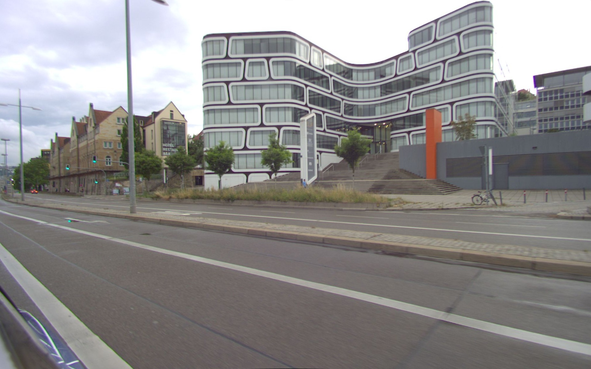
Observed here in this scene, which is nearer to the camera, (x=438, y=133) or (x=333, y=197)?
(x=333, y=197)

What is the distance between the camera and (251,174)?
1919 inches

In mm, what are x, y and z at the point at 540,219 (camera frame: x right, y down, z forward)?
(11168, 1546, 13722)

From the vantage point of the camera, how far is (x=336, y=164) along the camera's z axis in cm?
5562

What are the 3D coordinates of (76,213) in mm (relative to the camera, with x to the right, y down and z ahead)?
(-14344, 1977, 20548)

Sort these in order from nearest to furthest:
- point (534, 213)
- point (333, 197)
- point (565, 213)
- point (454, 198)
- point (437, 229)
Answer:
point (437, 229), point (565, 213), point (534, 213), point (333, 197), point (454, 198)

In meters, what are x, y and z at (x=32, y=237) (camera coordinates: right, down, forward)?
(-8.78, 1.79, 10.45)

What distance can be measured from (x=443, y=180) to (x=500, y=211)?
2044 centimetres

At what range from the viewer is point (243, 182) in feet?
159

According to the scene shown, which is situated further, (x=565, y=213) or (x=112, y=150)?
(x=112, y=150)

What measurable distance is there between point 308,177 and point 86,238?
30.0 metres

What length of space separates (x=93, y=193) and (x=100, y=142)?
12.4 metres

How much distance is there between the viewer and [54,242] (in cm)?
920

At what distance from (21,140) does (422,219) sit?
5023 cm

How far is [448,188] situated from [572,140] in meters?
11.7

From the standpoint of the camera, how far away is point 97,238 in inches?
389

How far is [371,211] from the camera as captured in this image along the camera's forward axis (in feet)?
65.0

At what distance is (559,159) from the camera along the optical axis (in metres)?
30.0

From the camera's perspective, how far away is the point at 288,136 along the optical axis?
4852 cm

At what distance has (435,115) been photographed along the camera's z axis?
122ft

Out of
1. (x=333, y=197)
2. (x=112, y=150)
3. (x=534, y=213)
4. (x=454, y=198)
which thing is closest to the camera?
(x=534, y=213)

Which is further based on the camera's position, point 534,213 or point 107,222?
point 534,213

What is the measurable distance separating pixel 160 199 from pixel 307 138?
19.7m
